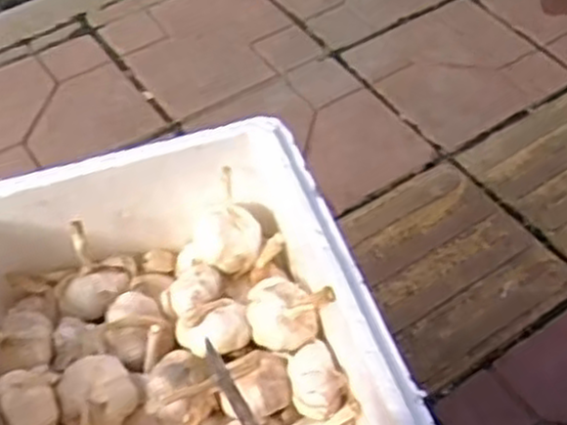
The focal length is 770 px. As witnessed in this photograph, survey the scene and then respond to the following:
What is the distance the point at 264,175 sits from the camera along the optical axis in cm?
63.3

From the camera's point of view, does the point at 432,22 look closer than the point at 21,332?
No

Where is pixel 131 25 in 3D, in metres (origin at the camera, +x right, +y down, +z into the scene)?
(-0.272, -0.336, 1.435)

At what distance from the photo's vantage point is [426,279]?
1.033 metres

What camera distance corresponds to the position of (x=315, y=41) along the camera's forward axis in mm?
1388

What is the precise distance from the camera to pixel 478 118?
1243mm

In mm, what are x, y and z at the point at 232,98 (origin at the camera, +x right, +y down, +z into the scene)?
(-84, -189, 1296)

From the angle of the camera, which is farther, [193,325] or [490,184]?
[490,184]

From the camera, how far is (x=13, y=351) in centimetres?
60.0

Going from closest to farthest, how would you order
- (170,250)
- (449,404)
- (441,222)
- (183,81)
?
(170,250) → (449,404) → (441,222) → (183,81)

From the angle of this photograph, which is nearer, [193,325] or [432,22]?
[193,325]

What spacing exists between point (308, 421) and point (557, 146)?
0.779m

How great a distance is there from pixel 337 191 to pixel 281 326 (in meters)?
0.578

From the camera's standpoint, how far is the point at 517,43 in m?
1.373

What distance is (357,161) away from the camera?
1.176 metres

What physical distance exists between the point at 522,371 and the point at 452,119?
47.2 centimetres

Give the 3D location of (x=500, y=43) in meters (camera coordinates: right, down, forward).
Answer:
(0.393, -0.308, 1.375)

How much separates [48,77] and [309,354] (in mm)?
932

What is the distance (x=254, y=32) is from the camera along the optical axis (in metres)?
1.401

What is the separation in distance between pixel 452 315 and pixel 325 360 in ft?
1.481

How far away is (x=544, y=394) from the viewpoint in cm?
91.3

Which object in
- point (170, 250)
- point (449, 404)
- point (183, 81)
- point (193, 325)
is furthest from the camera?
point (183, 81)

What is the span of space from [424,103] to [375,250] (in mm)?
324
